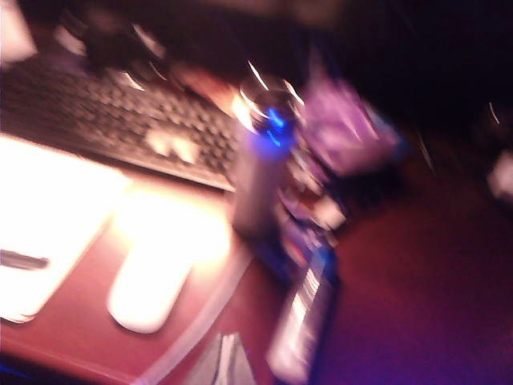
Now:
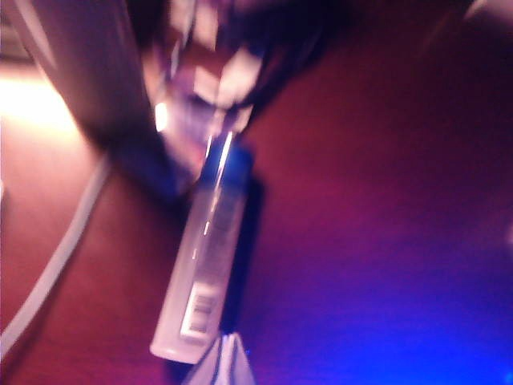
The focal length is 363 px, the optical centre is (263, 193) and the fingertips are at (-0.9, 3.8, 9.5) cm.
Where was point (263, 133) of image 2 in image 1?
[347, 251]
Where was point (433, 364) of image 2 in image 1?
out of view
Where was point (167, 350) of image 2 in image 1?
[287, 367]
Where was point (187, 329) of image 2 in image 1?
[300, 356]
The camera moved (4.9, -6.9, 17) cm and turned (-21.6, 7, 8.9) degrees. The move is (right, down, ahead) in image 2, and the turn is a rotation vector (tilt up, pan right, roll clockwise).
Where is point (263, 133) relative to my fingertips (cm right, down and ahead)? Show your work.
Same point in image 1: (347, 251)
Lens distortion: small
Without the rotation = (347, 251) rotated by (21.6, -7, -8.9) degrees = (299, 103)
Shift in x = 299 - 263 = 36 px
Pixels from centre = 299 - 263 = 36 px
Depth = (focal length × move right - pixels from centre × move ahead) / shift = (363 × 4.9 - 36 × 17) / 36 = (1778.7 - 612) / 36 = 1166.7 / 36 = 32.4 cm
Right of the camera = (x - centre x) × depth / focal length = (263 - 263) × 32.4 / 363 = 0.0 cm
Down from the camera = (y - centre y) × depth / focal length = (133 - 193) × 32.4 / 363 = -5.4 cm
From the fingertips = (right, down, depth) - fingertips = (0.0, -5.4, 32.4) - (-0.9, 3.8, 9.5) = (0.9, -9.2, 22.9) cm
Between the fingers? no
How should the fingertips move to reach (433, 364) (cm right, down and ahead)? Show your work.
Same point in image 1: out of view, so can't triangulate
Estimated depth ≈ 26.7 cm
Right of the camera = (x - centre x) × depth / focal length = (433 - 263) × 26.7 / 363 = 12.5 cm
Down from the camera = (y - centre y) × depth / focal length = (364 - 193) × 26.7 / 363 = 12.6 cm
From the fingertips = (right, down, depth) - fingertips = (12.5, 12.6, 26.7) - (-0.9, 3.8, 9.5) = (13.4, 8.8, 17.2) cm
Between the fingers? no
